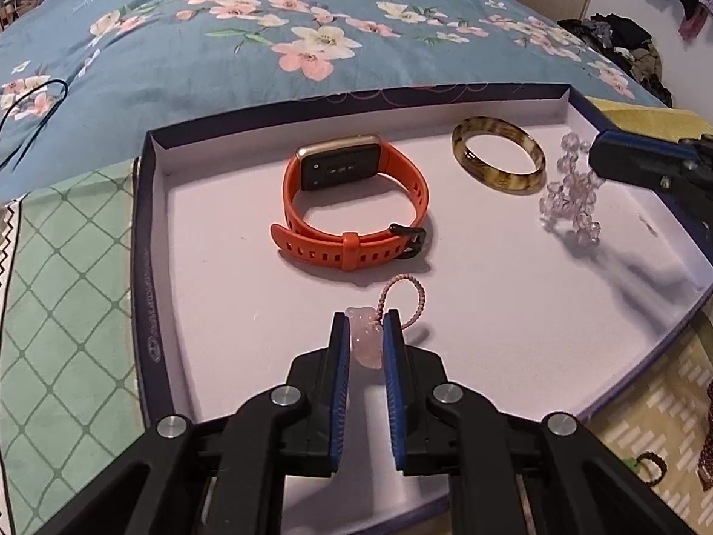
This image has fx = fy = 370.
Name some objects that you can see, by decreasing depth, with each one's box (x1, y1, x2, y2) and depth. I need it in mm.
- brown bangle: [452, 116, 546, 194], 200 mm
- orange smartwatch: [271, 135, 428, 271], 175 mm

